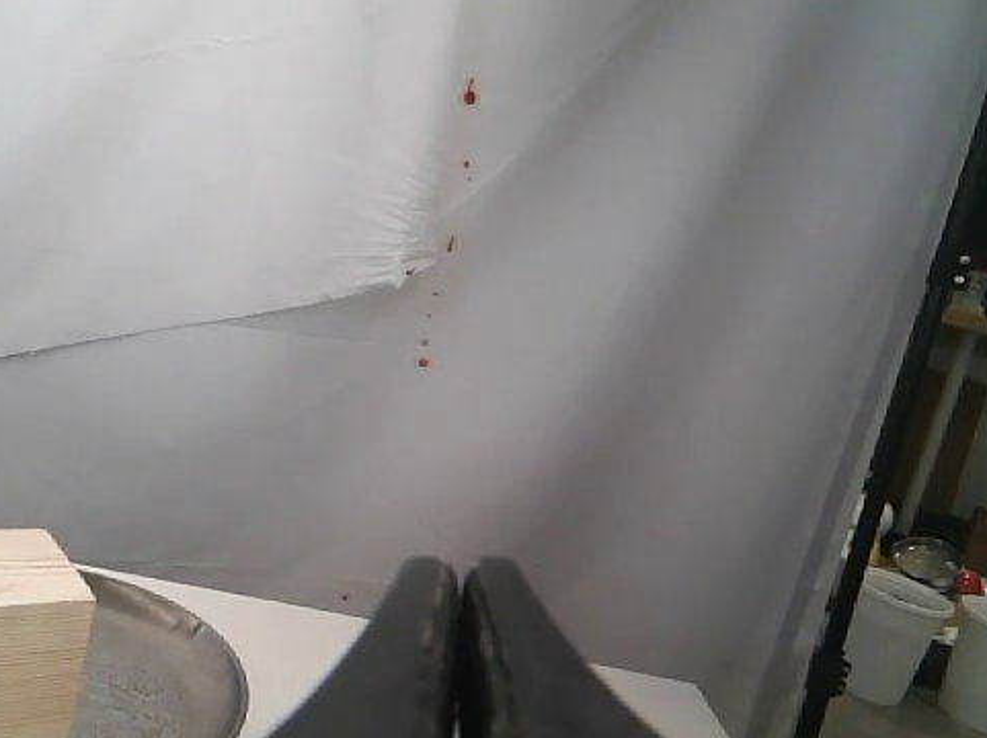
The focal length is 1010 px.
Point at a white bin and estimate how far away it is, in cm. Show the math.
Position in the image: (901, 611)
Edges: (857, 696), (914, 582)
Size in pixels = √((914 − 857)² + (696 − 582)²) = 127 px
Real size ≈ 37.2 cm
Depth = focal length × real size ÷ size in pixels = 1010 × 37.2 ÷ 127 = 295.8 cm
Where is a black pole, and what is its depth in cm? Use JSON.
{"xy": [827, 669], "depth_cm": 104.7}
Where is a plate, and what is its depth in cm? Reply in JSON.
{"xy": [163, 704], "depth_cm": 55.4}
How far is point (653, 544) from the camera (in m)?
1.043
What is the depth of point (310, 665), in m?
0.641
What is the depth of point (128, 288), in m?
0.925
